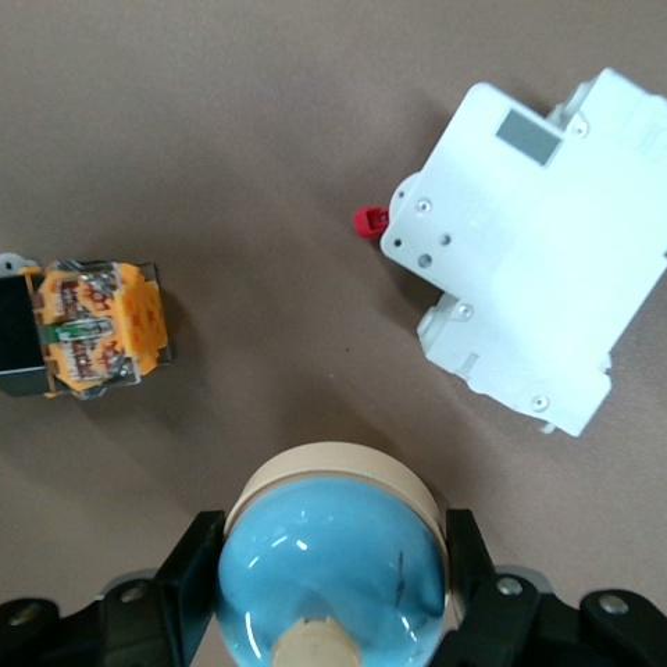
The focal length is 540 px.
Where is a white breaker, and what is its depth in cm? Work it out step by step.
Location: (544, 223)
Edge pixels: (448, 370), (641, 89)
Size in the image = √((641 - 448)² + (370 - 89)²) = 341 px
Real size ≈ 7.6 cm
Distance = focal length × real size / size in the image = 540 × 7.6 / 341 = 12.0 cm
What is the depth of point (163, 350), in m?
0.162
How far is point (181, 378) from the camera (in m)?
0.168
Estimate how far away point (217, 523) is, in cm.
14.7
